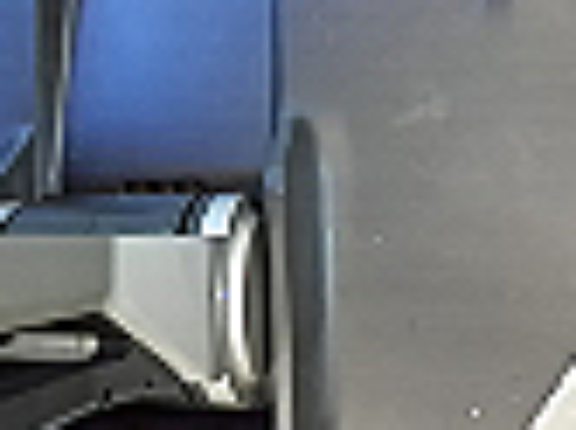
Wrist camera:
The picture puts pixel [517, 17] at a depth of 37.5 cm.
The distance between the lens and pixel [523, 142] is 37.2 cm.
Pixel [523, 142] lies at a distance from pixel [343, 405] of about 18.5 cm.
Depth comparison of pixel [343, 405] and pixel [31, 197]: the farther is pixel [31, 197].
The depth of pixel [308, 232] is 38.7 cm.
